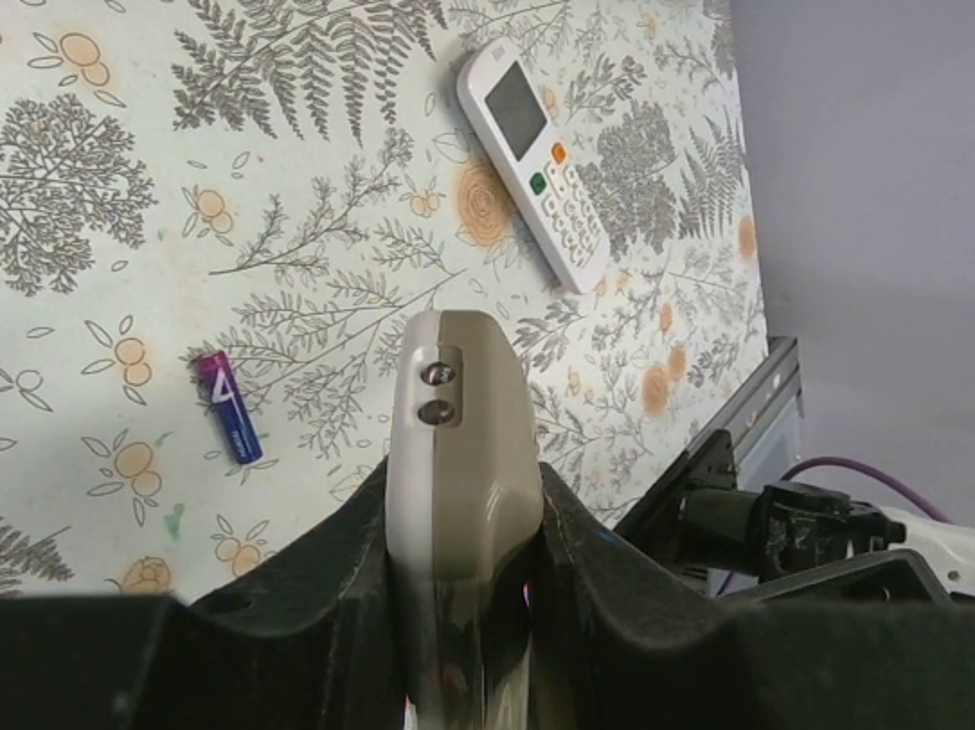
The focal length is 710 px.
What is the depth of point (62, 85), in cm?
21.6
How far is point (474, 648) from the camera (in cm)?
10.1
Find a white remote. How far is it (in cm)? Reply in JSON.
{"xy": [504, 112], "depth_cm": 34.5}
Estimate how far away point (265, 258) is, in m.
0.272
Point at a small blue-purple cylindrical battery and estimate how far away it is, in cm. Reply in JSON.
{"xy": [216, 373], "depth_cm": 24.9}
